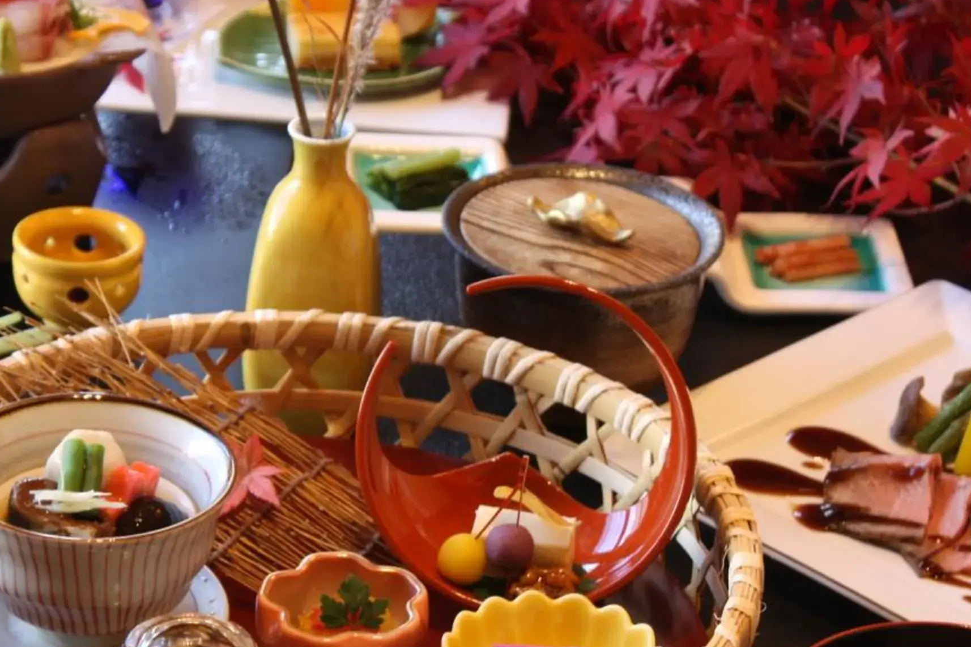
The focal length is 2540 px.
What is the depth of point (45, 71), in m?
1.218
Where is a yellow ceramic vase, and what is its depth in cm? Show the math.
Pixel: (314, 258)
Edge pixels: (301, 428), (324, 142)
Span in pixels = sqrt((324 - 301)^2 + (428 - 142)^2) = 287 px
Actual span: about 12.5 cm
Distance = focal length * actual span / span in pixels = 2540 * 12.5 / 287 = 110.6 cm
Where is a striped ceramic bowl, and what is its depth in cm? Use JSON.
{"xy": [86, 567], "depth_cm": 88.5}
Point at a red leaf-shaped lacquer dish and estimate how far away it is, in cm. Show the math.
Pixel: (476, 482)
Edge pixels: (367, 492), (693, 462)
Span in pixels = sqrt((693 - 367)^2 + (492 - 462)^2) = 327 px
Actual span: about 12.8 cm
Distance = focal length * actual span / span in pixels = 2540 * 12.8 / 327 = 99.4 cm
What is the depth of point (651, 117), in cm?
138.2
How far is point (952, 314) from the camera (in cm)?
127.7
